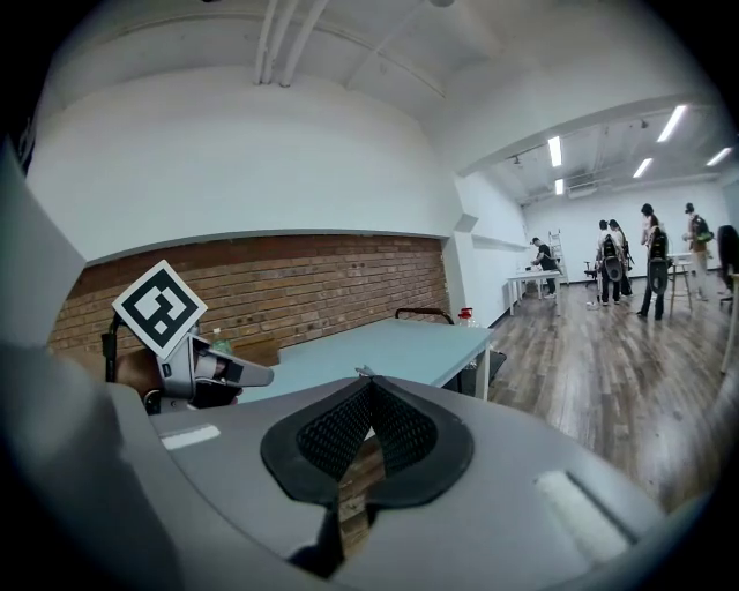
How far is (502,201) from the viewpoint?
3.181m

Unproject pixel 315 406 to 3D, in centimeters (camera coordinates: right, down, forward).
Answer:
(-2.6, 5.4, 7.3)

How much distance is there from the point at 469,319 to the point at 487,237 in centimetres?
179.5

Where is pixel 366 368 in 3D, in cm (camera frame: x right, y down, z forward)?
(-1.4, 25.4, 55.7)

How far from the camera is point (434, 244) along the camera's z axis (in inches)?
69.63

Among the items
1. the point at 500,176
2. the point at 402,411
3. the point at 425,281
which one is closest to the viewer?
the point at 402,411

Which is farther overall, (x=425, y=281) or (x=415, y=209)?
(x=425, y=281)

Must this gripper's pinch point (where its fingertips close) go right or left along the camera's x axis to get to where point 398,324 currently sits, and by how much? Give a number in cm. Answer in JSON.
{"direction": "right", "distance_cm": 18.9}

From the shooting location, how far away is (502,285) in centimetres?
295.4

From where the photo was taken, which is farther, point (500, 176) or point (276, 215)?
point (500, 176)

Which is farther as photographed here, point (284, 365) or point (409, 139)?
point (409, 139)

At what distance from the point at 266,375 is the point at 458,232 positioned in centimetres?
203.8

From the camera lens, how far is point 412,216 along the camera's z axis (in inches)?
55.16

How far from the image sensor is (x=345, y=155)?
107.4 cm

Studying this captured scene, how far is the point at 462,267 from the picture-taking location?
171.0 centimetres

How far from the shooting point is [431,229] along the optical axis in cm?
152.7

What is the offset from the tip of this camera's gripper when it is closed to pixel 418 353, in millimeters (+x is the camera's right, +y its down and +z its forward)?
(188, 177, 521)

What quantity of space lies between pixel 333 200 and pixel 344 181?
18.5cm

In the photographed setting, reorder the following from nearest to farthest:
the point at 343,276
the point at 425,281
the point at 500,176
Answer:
the point at 343,276, the point at 425,281, the point at 500,176

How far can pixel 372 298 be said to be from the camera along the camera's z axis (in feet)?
4.247

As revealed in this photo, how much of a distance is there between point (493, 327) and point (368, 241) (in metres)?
2.636

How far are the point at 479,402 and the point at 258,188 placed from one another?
3.769 ft

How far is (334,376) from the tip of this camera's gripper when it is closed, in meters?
0.515

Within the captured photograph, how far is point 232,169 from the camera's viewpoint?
68.6 centimetres

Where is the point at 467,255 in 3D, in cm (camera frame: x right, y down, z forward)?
(107.1, -41.5, 177.6)

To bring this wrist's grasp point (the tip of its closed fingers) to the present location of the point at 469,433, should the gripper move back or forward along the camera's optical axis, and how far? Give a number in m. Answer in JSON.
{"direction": "back", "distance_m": 0.057}

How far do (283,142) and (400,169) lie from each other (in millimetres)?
988
